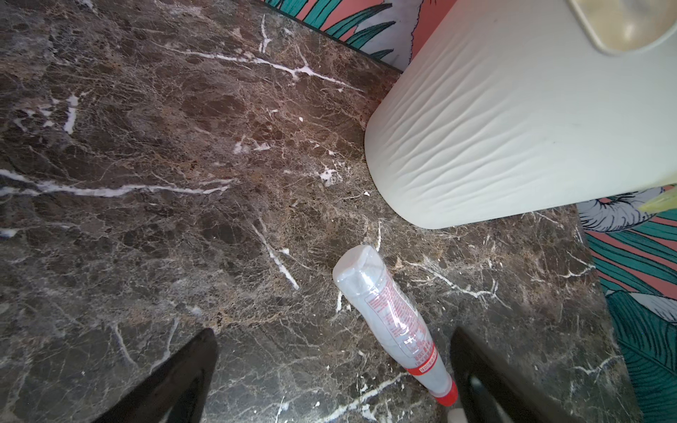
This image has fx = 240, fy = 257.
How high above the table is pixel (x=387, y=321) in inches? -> Its height is 2.0 in.
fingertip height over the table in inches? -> The drop is 6.8 in.
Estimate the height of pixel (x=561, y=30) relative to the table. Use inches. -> It's 9.2 in up.
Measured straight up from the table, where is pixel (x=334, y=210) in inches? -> Its height is 0.0 in.
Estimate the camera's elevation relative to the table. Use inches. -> It's 10.6 in up.
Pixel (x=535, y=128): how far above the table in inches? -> It's 7.7 in up.
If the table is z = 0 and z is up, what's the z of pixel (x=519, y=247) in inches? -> It's 0.0 in up.
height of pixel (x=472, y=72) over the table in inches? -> Its height is 7.0 in.
